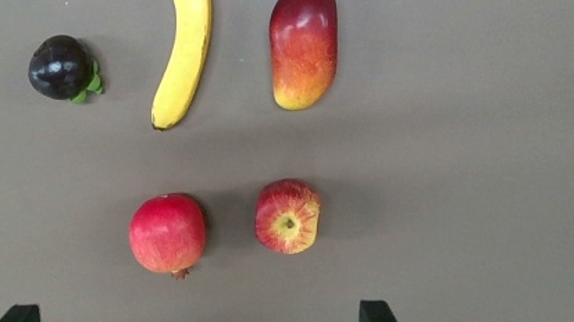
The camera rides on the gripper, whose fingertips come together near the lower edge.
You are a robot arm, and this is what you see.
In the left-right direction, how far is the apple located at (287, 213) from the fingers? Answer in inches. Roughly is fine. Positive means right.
2
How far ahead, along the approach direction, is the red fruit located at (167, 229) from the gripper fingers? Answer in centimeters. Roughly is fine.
35
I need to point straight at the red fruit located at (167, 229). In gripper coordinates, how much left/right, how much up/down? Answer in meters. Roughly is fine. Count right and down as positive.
(-0.06, 0.08)
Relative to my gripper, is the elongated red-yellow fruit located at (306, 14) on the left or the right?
right
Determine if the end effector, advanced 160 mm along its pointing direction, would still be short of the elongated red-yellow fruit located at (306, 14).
yes
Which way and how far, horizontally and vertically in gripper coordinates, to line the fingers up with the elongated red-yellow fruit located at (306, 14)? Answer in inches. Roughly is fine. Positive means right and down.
(3, -5)
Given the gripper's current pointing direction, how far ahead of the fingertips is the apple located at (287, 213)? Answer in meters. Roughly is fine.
0.35
